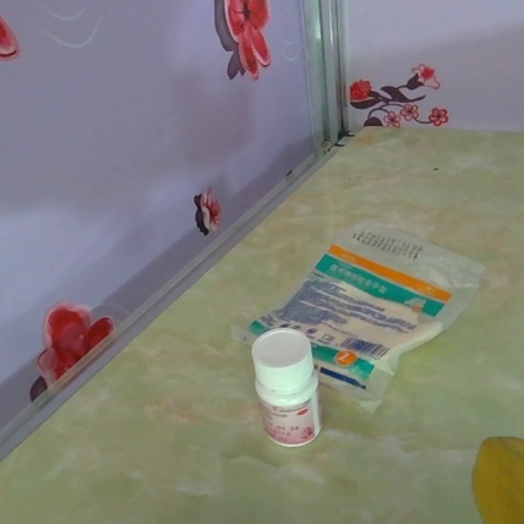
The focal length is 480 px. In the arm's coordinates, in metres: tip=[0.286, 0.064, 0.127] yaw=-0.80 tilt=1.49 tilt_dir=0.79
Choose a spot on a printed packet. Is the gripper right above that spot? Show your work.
Printed packet: pixel (383, 290)
Spot straight below the gripper: below the picture
Offset right in the picture ≈ 0.074 m
Offset up in the picture ≈ 0.176 m
Picture right, in the arm's axes = (cos(yaw), sin(yaw)) = (cos(-0.80), sin(-0.80)) = (0.697, -0.717)
Picture up, in the arm's axes = (-sin(yaw), cos(yaw)) = (0.717, 0.697)
Move = offset right × picture right + offset up × picture up = 0.074 × (0.697, -0.717) + 0.176 × (0.717, 0.697) = (0.178, 0.070) m
New position = tip + move = (0.286, 0.064) + (0.178, 0.070) = (0.464, 0.134) m
Length of the move = √(0.178² + 0.070²) = 0.191 m
Lined up (within 0.02 m)? 0.191 ≥ 0.02, so no
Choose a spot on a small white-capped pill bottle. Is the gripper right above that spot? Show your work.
Small white-capped pill bottle: pixel (285, 376)
Spot straight below the gripper: below the picture
Offset right in the picture ≈ 0.010 m
Offset up in the picture ≈ 0.081 m
Picture right, in the arm's axes = (cos(yaw), sin(yaw)) = (cos(-0.80), sin(-0.80)) = (0.697, -0.717)
Picture up, in the arm's axes = (-sin(yaw), cos(yaw)) = (0.717, 0.697)
Move = offset right × picture right + offset up × picture up = 0.010 × (0.697, -0.717) + 0.081 × (0.717, 0.697) = (0.065, 0.049) m
New position = tip + move = (0.286, 0.064) + (0.065, 0.049) = (0.351, 0.113) m
Length of the move = √(0.065² + 0.049²) = 0.081 m
Lined up (within 0.02 m)? 0.081 ≥ 0.02, so no
